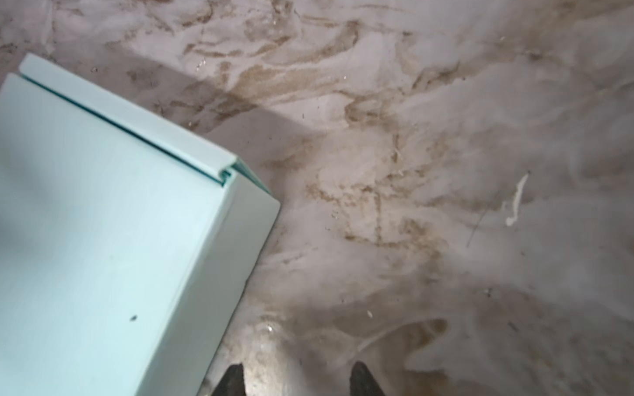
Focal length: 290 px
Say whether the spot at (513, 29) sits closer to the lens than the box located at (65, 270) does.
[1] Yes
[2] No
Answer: [2] No
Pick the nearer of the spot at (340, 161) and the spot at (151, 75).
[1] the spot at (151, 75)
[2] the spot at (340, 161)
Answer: [2] the spot at (340, 161)
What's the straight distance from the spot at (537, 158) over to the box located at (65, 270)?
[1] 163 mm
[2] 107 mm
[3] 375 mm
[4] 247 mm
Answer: [1] 163 mm
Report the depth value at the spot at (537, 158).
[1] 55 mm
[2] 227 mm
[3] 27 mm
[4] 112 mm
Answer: [4] 112 mm
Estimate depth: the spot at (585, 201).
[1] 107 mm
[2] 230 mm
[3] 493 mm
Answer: [1] 107 mm
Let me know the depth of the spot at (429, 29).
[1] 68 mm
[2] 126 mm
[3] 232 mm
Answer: [2] 126 mm
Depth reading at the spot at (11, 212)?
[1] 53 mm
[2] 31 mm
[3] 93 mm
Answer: [3] 93 mm
